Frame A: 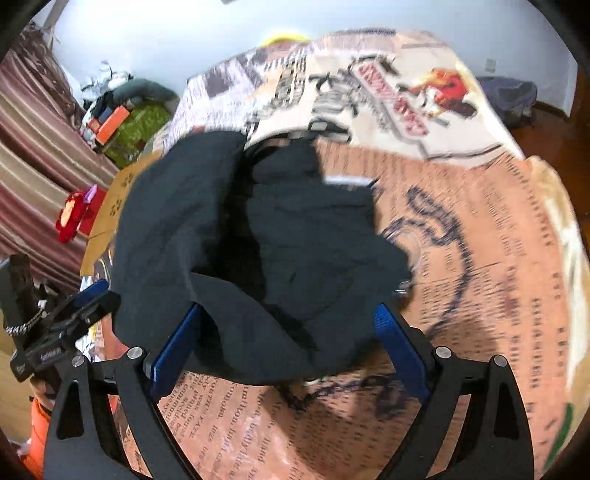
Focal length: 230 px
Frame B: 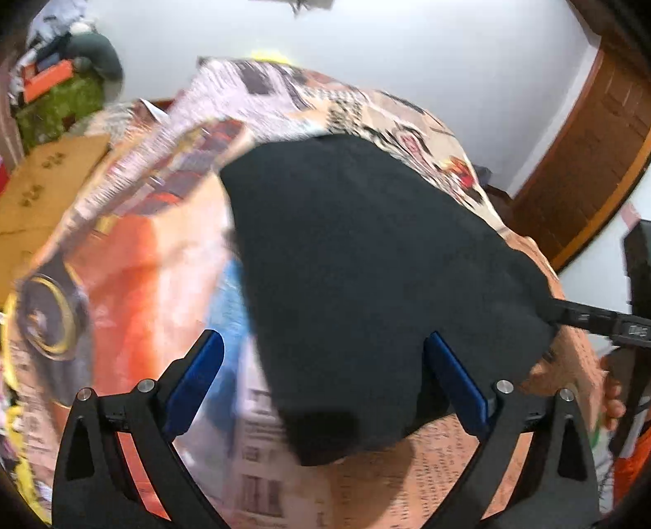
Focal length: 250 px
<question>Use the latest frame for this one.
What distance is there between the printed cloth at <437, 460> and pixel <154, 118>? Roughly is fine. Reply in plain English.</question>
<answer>The distance of the printed cloth at <437, 460> from pixel <154, 118> is about 38 in.</answer>
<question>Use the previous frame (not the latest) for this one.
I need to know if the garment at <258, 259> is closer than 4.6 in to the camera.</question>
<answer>No.</answer>
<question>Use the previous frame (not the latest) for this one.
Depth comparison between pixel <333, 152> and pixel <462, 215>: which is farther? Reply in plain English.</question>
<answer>Comparing pixel <462, 215> and pixel <333, 152>, the more distant object is pixel <333, 152>.</answer>
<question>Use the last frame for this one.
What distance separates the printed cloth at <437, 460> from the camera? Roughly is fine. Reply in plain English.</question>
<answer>The printed cloth at <437, 460> appears at a camera distance of 6 in.</answer>
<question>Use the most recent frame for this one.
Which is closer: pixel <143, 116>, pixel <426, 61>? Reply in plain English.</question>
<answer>In the comparison between pixel <143, 116> and pixel <426, 61>, the closer to the camera is pixel <143, 116>.</answer>
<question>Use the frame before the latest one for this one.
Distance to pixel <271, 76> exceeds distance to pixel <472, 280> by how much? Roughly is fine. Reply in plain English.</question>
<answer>The offset in depth of pixel <271, 76> relative to pixel <472, 280> is 12 in.</answer>
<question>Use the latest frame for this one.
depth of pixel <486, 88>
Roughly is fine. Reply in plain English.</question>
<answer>The camera is separated from pixel <486, 88> by 42 in.</answer>
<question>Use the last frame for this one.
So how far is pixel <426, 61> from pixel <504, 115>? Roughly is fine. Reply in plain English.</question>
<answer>From pixel <426, 61> to pixel <504, 115> it is 29 in.</answer>
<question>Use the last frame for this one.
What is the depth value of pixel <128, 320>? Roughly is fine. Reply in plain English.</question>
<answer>The camera is separated from pixel <128, 320> by 6 in.</answer>
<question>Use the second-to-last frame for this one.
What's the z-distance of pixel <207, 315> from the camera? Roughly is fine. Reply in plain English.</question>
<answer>Pixel <207, 315> appears at a camera distance of 4 in.</answer>
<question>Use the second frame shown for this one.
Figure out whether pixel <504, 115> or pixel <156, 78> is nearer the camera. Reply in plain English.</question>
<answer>In the depth comparison of pixel <156, 78> and pixel <504, 115>, the closer one is pixel <156, 78>.</answer>
